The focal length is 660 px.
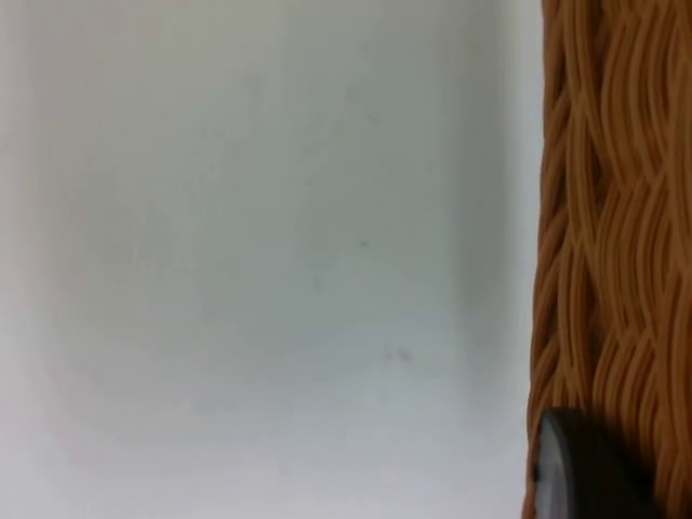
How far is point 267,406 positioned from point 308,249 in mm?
73

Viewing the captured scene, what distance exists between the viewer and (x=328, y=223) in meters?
0.309

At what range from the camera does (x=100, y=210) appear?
0.271m

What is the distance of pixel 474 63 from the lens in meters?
0.337

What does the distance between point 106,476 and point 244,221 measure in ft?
0.393

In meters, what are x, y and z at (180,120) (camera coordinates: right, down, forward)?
(-0.072, -0.064, 0.283)

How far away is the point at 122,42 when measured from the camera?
27.5cm

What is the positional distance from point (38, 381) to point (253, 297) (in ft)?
0.299

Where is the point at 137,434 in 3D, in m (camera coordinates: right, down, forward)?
(-0.088, 0.067, 0.276)

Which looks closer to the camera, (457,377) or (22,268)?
(22,268)

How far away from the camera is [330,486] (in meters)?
0.309

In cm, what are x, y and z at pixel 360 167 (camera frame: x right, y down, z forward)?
(0.5, -5.0, 31.5)

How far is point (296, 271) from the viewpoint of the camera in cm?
30.3

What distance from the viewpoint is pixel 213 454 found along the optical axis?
28.9 cm

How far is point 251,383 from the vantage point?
11.61 inches

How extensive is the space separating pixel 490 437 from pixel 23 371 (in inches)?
8.70

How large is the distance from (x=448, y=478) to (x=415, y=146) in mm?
166

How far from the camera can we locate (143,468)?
10.91 inches

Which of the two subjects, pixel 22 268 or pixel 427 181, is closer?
pixel 22 268

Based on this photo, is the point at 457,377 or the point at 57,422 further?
the point at 457,377

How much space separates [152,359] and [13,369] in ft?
0.169
